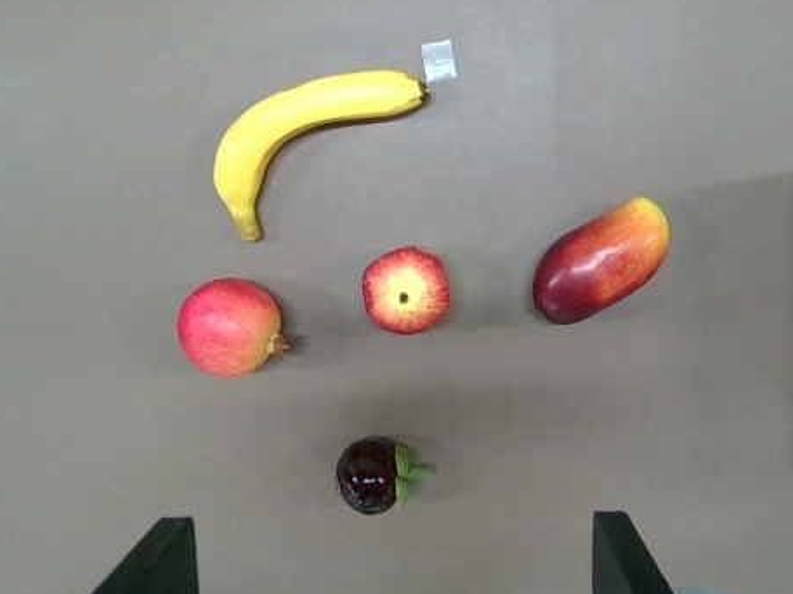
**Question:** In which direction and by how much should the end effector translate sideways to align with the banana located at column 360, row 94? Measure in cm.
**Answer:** Something like 5.1cm left.

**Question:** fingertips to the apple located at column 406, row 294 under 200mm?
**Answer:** no

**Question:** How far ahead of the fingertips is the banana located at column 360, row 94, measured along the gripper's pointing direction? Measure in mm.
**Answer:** About 360mm, forward only.

